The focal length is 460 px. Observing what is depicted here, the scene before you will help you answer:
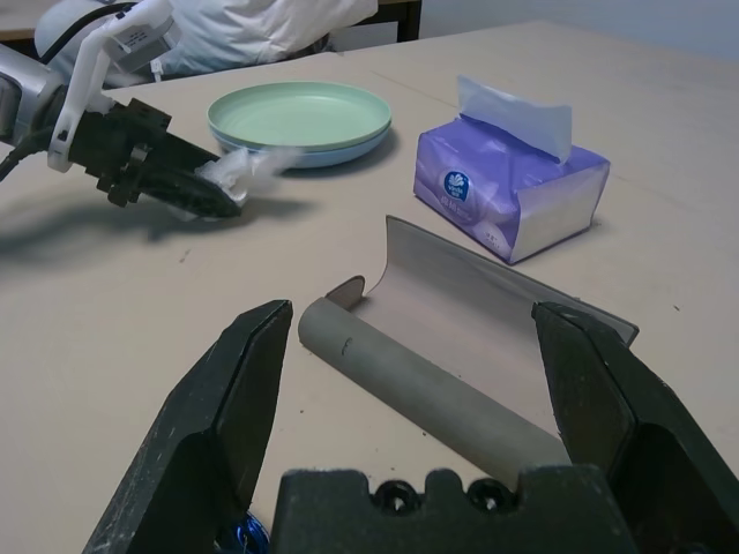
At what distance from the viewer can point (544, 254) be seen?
13.71 inches

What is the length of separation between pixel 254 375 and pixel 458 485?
5.2 centimetres

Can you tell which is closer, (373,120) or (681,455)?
(681,455)

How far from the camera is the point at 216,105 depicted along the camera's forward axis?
1.570 ft

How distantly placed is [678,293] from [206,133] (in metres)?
0.47

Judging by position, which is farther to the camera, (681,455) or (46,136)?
(46,136)

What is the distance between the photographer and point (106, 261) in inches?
12.54

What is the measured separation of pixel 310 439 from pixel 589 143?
1.550 ft

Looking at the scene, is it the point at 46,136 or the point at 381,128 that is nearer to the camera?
the point at 46,136

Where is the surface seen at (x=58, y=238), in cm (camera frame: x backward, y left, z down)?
(-33.6, 23.1, -3.0)

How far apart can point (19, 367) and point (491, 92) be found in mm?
350

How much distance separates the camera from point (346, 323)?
0.25m

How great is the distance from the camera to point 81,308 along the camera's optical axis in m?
0.28

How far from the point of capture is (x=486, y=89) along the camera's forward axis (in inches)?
13.17

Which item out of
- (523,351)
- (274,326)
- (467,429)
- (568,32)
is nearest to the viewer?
(274,326)

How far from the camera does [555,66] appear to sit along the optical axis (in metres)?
0.78

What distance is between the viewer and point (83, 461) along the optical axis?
208mm

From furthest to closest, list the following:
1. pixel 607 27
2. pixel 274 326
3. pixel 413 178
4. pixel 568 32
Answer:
pixel 607 27
pixel 568 32
pixel 413 178
pixel 274 326

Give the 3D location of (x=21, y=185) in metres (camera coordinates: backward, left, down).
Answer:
(-0.394, 0.304, -0.082)

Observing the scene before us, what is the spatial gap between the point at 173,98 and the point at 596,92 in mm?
599

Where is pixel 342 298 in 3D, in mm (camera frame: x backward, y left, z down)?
(-276, 14, 12)

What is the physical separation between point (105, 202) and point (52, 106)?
0.354 ft

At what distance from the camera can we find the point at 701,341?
28.4cm
